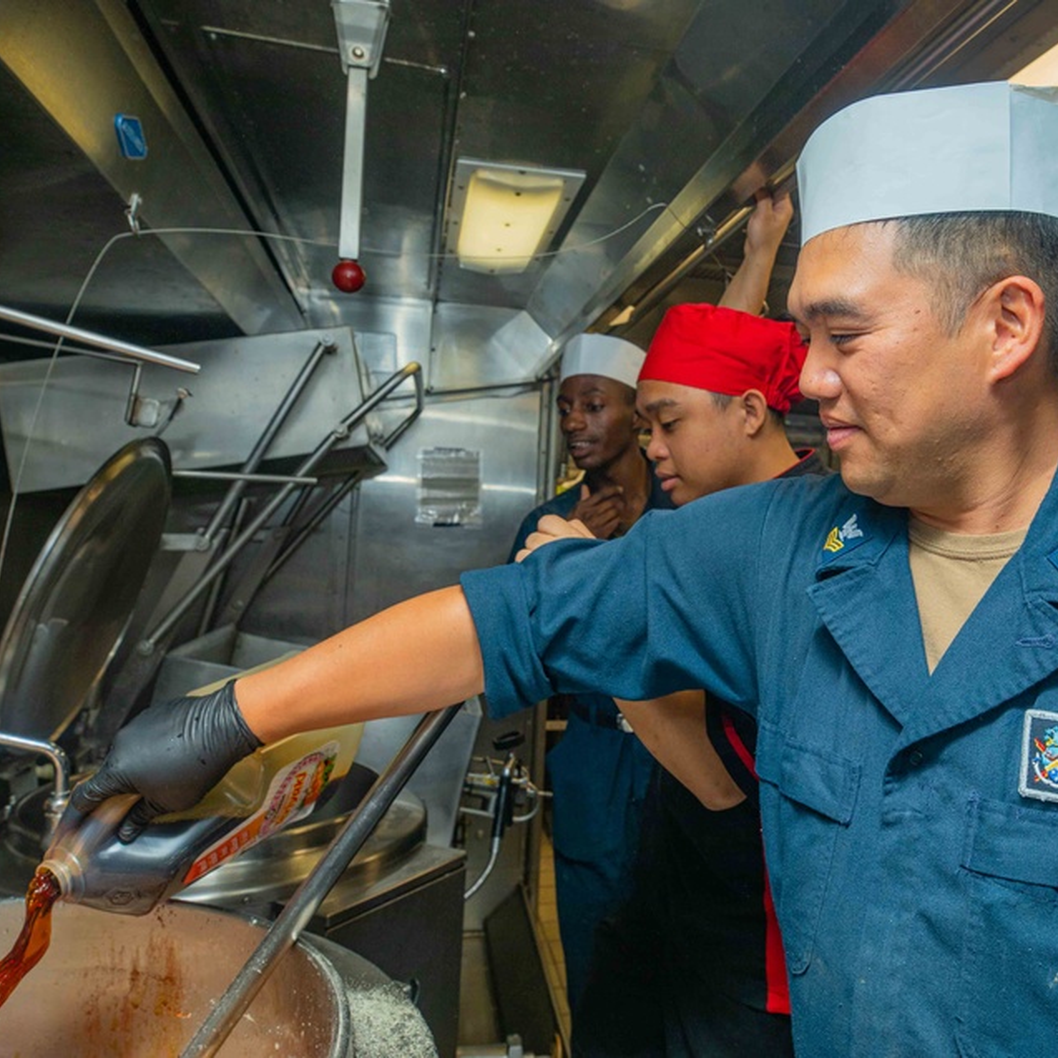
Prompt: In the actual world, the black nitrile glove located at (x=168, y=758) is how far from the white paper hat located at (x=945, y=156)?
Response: around 75.7 cm

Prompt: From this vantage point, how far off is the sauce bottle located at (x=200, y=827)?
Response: around 88.7 cm

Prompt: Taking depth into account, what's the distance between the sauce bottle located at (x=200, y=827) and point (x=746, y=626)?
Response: around 47.9 cm

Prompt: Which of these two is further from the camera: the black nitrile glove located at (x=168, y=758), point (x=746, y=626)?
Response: point (x=746, y=626)

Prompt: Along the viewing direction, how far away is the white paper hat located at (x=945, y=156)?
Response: around 85.4 cm

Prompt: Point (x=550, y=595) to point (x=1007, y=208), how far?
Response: around 48.2 cm

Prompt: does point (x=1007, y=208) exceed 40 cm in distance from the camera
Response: yep

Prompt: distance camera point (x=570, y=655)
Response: around 95.5 cm

